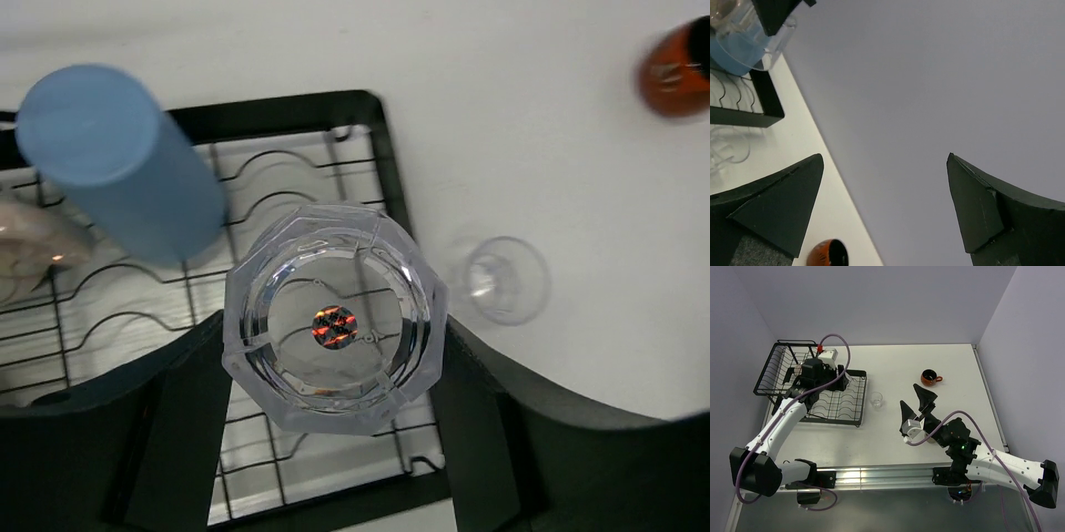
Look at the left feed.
From the viewpoint of this photo, the dish rack at (383,144) is thirteen inches away.
Of the blue tumbler at (122,155) and the spot at (368,513), the camera is closer to the blue tumbler at (122,155).
Measured point to point, the dish rack at (383,144) and the blue tumbler at (122,155) are seven inches apart.
The camera's distance to the spot at (48,408) comes out to three inches.
